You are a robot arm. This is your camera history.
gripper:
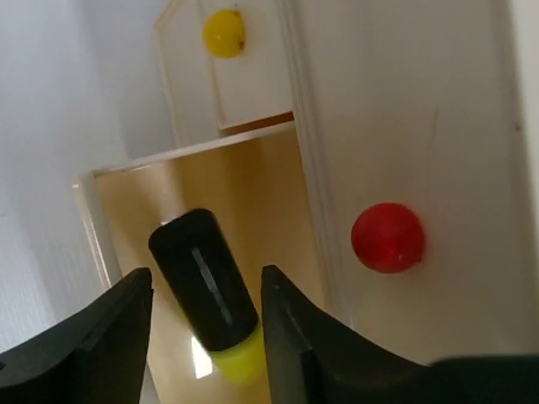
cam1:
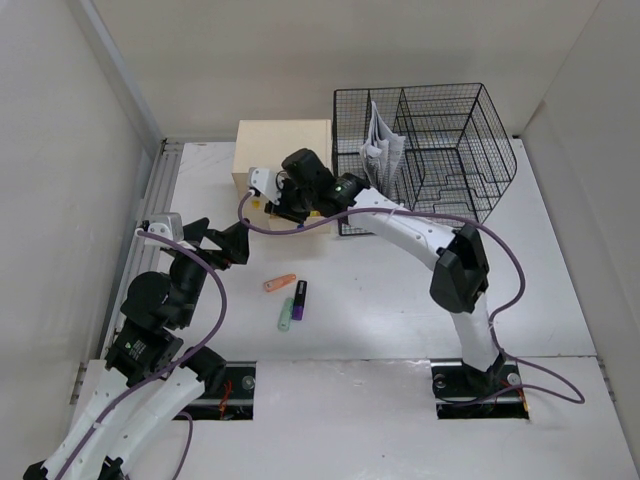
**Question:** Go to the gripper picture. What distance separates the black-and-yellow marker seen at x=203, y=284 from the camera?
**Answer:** Somewhere near 17 cm.

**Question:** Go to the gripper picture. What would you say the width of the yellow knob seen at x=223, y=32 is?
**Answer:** Roughly 2 cm.

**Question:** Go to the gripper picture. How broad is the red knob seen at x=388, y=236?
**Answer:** Close to 2 cm.

